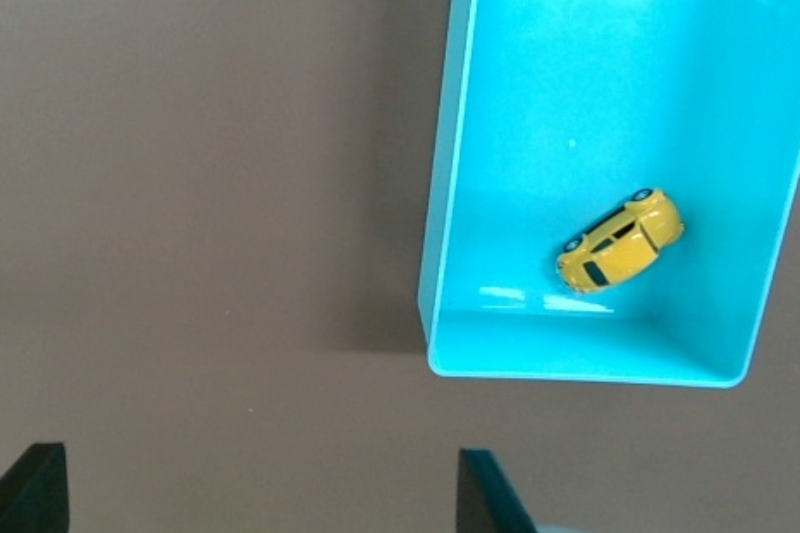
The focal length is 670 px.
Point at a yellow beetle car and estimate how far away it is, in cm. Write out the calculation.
Pixel: (623, 243)
Edge pixels: (567, 283), (675, 205)
Apparent size = sqrt((675 - 567)^2 + (283 - 205)^2) = 133 px
Real size ≈ 10.5 cm
Depth = focal length * real size / apparent size = 670 * 10.5 / 133 = 52.9 cm
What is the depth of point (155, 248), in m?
0.555
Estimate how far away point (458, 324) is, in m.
0.555
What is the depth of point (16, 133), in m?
0.527
